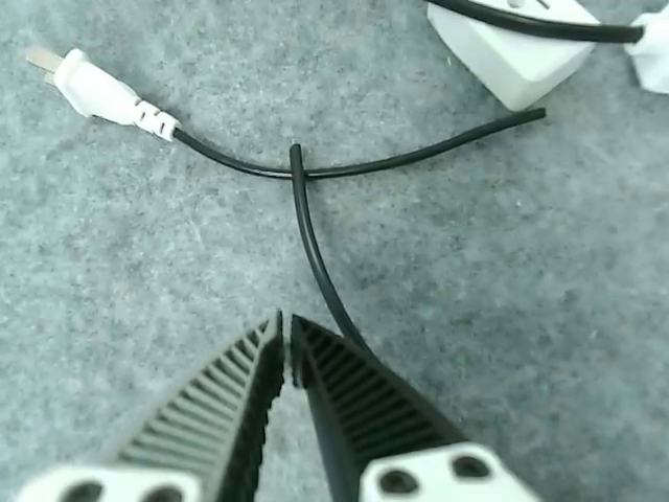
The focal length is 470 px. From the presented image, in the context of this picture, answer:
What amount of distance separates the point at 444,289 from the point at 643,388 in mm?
61

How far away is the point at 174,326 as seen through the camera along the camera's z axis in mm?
149

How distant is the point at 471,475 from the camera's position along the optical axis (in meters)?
0.07

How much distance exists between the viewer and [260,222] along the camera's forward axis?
0.495 ft

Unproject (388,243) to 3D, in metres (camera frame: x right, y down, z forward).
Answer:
(0.020, -0.001, 0.146)

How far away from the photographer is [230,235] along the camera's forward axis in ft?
0.50

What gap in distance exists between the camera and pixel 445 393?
0.455 feet

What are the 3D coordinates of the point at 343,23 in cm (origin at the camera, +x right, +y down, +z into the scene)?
(0.6, -7.4, 15.8)

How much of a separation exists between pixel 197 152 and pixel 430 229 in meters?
0.08

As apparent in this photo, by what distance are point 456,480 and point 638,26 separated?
0.405 ft

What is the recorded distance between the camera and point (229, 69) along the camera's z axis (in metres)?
0.16

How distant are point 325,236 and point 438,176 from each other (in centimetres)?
4.0

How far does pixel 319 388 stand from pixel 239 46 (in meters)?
0.12

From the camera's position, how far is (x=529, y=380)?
5.41 inches

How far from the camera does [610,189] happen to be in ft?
0.47

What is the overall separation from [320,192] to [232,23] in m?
0.07

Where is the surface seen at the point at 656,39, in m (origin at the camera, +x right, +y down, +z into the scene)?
(0.087, -0.054, 0.124)

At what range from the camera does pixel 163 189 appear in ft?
0.51
